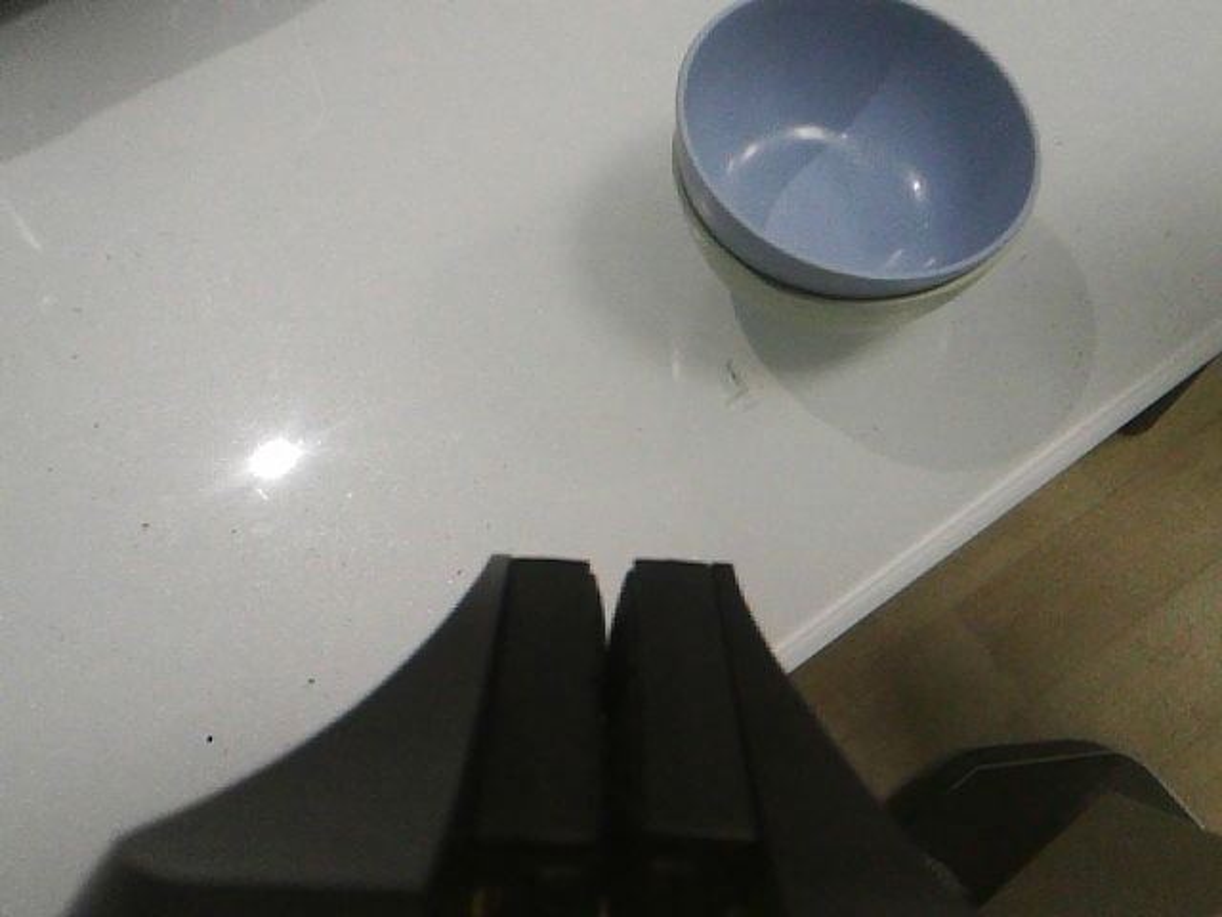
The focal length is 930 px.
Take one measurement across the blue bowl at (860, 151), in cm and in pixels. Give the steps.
True size ≈ 13.3 cm
Edges: (676, 149), (1037, 149)
Size in pixels = 1037 - 676 = 361 px
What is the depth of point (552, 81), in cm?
44.9
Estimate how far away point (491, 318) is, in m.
0.394
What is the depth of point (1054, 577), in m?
1.061
